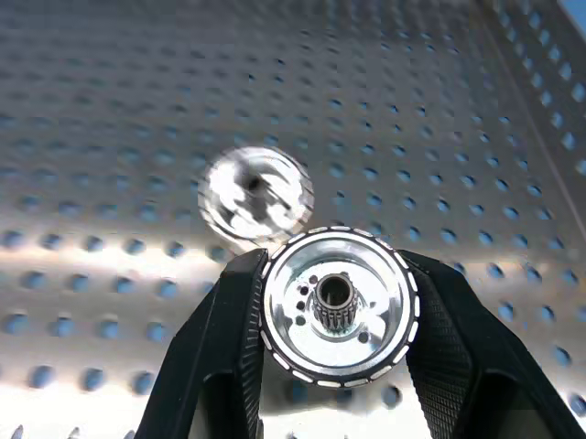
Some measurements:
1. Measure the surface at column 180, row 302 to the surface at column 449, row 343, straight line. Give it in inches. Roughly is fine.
4
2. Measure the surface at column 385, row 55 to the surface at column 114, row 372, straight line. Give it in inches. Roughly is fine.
10
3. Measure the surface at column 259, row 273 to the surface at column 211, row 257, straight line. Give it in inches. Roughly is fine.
3
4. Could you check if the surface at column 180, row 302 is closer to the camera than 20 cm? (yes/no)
Yes
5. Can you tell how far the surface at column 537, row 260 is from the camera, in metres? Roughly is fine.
0.17
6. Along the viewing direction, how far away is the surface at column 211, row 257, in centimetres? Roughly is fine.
16
